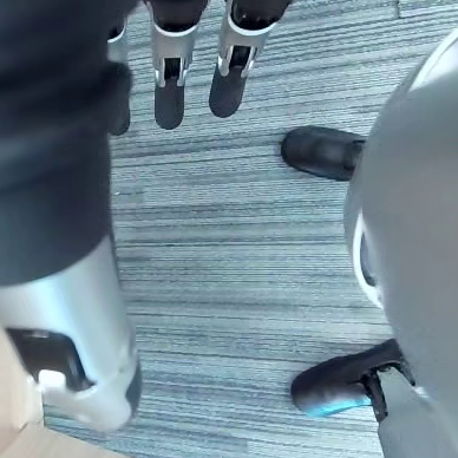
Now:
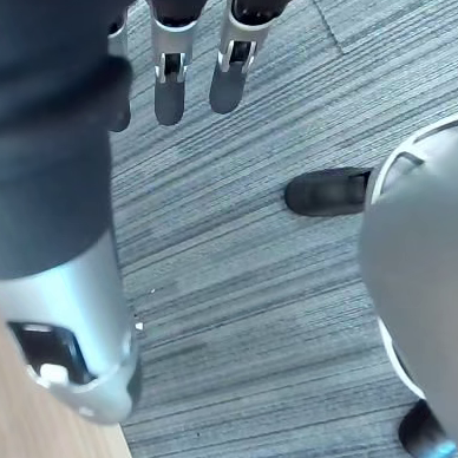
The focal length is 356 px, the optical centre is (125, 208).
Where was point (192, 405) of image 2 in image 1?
hidden
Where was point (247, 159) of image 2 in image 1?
[262, 92]
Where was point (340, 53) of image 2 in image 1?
[396, 16]
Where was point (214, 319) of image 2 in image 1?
[167, 238]
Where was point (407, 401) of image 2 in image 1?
[311, 360]
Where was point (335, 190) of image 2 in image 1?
[334, 151]
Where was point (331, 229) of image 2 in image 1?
[311, 187]
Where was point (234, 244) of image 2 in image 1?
[214, 173]
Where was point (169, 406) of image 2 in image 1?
hidden
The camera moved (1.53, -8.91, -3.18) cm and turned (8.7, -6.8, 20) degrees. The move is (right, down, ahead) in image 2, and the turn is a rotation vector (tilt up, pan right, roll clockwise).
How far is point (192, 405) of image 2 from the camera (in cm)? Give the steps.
Match in image 1: hidden, so can't triangulate
Estimated depth ≈ 61.7 cm
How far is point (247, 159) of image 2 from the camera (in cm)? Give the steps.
Match in image 1: (262, 92)
Lens distortion: small
Without the rotation = (262, 92) rotated by (-8.7, 6.8, -20) degrees = (265, 98)
Shift in y = 98 - 159 = -61 px
Pixels from centre = 98 - 208 = -110 px
Depth = (focal length · move down - pixels from centre · move ahead) / shift = (356 · (-8.91) - (-110) · (-3.18)) / (-61) = (-3171.96 - 349.8) / (-61) = -3521.76 / (-61) = 57.7 cm
